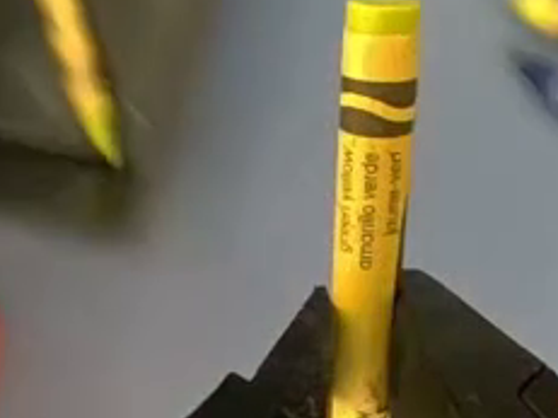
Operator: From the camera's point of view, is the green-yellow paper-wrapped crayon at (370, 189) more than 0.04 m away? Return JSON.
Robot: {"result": true}
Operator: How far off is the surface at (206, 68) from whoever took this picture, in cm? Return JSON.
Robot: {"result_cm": 19.2}
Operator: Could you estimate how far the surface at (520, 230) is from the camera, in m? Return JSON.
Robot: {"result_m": 0.183}
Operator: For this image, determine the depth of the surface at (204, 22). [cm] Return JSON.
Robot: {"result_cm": 19.2}
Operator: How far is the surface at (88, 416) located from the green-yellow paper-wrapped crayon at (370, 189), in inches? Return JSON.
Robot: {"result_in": 5.2}
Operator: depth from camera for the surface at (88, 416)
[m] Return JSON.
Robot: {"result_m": 0.195}
